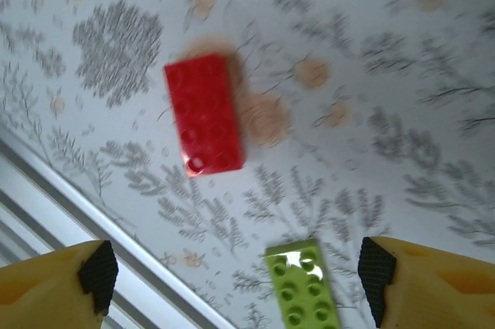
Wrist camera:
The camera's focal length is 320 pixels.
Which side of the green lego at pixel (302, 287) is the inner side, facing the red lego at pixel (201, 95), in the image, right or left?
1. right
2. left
2
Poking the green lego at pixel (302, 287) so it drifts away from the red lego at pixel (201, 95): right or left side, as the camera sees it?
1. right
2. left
2
